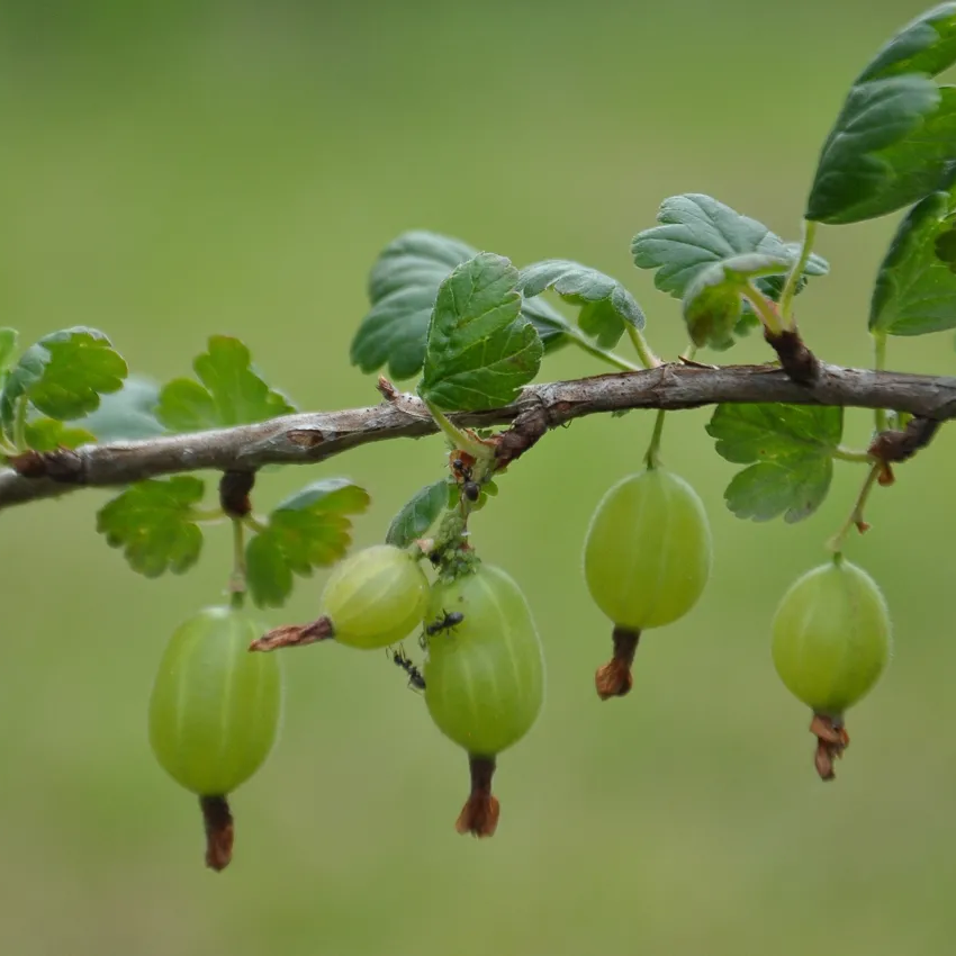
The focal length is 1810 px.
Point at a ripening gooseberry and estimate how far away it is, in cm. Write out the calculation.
Location: (483, 677)
Edges: (483, 564), (483, 833)
Size in pixels = 833 - 564 = 269 px
Real size ≈ 2.8 cm
Distance from the camera = focal length * real size / size in pixels = 1810 * 2.8 / 269 = 18.8 cm
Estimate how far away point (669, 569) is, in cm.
19.7
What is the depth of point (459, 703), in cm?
18.6
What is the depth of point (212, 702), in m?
0.199
